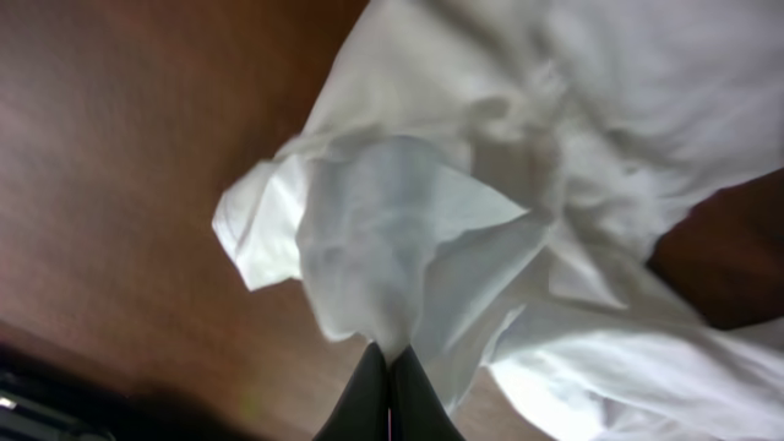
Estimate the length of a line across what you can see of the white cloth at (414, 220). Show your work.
Real size ≈ 30.4 cm
Edge pixels: (214, 220), (679, 220)
Size in the image = 679 − 214 = 465 px
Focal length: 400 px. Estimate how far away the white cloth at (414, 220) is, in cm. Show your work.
Depth = focal length × real size ÷ size in the image = 400 × 30.4 ÷ 465 = 26.2 cm
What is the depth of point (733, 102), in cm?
24.4
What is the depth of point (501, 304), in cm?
25.5
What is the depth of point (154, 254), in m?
0.237
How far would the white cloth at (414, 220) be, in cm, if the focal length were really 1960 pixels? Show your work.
Depth = focal length × real size ÷ size in the image = 1960 × 30.4 ÷ 465 = 128.1 cm
